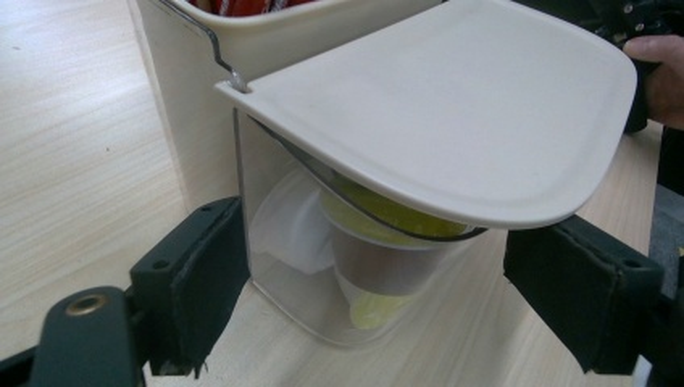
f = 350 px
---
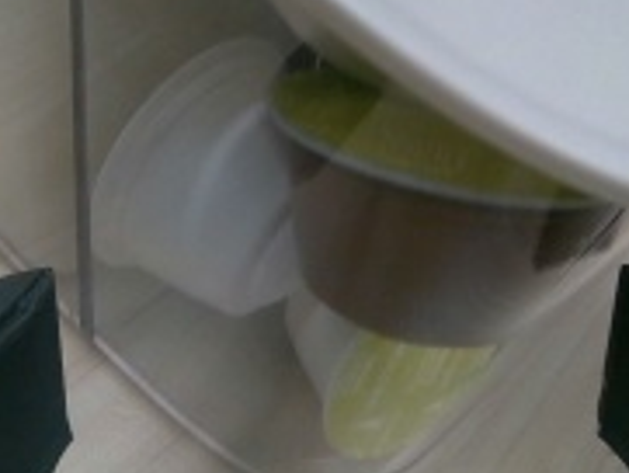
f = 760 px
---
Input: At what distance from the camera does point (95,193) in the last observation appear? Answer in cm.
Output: About 12.7 centimetres
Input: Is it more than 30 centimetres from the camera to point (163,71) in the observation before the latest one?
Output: No
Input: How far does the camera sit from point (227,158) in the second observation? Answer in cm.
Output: About 12.3 centimetres
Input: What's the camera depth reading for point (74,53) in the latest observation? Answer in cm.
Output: About 10.8 centimetres
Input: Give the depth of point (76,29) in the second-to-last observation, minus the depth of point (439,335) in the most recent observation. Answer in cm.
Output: 19.0 centimetres
